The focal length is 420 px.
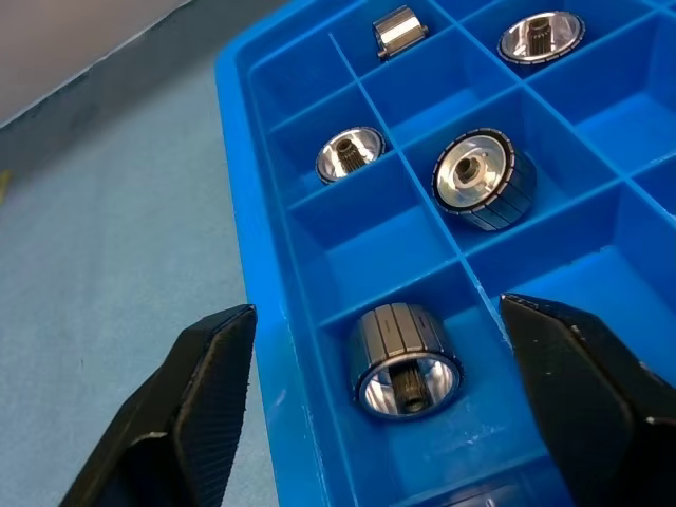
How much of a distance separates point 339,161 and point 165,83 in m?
0.314

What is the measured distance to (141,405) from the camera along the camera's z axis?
0.066 meters

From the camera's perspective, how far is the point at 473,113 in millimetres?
164

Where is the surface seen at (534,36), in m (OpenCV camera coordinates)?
(0.085, -0.095, 0.175)

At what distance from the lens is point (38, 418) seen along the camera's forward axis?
9.49 inches

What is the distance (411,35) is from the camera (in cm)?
20.9

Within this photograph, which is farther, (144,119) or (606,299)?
(144,119)

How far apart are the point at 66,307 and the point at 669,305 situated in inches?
13.14

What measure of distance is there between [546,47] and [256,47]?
0.151 metres

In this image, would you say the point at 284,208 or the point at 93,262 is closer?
the point at 284,208

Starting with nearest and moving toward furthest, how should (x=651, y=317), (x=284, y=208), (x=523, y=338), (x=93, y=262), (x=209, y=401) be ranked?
(x=209, y=401)
(x=523, y=338)
(x=651, y=317)
(x=284, y=208)
(x=93, y=262)

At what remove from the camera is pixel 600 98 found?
16.8 centimetres

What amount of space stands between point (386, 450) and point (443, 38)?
178 millimetres

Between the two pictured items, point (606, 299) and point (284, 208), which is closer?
point (606, 299)

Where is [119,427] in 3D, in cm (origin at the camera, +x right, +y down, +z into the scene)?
(-3.4, 2.6, 6.3)

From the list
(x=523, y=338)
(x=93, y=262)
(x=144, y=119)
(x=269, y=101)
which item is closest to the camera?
(x=523, y=338)

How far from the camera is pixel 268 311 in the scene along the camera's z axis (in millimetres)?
133

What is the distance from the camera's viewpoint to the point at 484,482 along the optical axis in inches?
4.12

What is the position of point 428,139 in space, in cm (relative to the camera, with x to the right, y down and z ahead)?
(3.7, -4.9, 16.9)

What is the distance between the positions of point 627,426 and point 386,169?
12.8 cm

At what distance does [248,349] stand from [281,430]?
0.028 m

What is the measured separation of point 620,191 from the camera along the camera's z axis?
0.125 metres

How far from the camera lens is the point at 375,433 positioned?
0.138 metres
